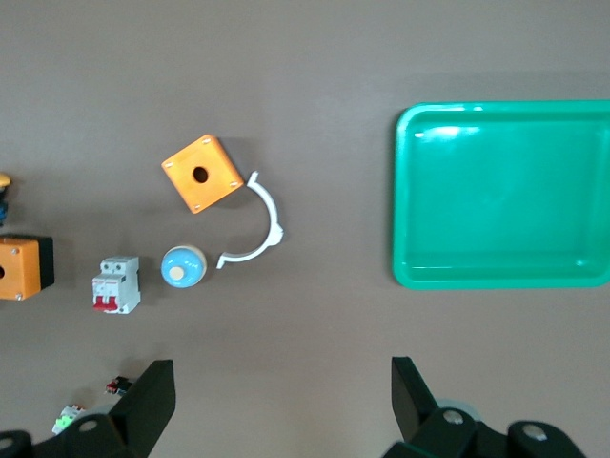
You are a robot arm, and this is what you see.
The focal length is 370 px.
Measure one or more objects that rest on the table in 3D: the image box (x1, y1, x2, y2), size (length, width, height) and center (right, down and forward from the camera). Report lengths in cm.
- white circuit breaker: [92, 256, 141, 314], [8.2, 4.1, 6.9], [-26.9, 8.1, 53.4] cm
- blue round button: [161, 245, 207, 288], [5.7, 5.7, 4.1], [-17.5, 5.5, 54.2] cm
- white curved plastic part: [216, 171, 284, 269], [14.9, 7.3, 1.6], [-6.9, 0.0, 54.3] cm

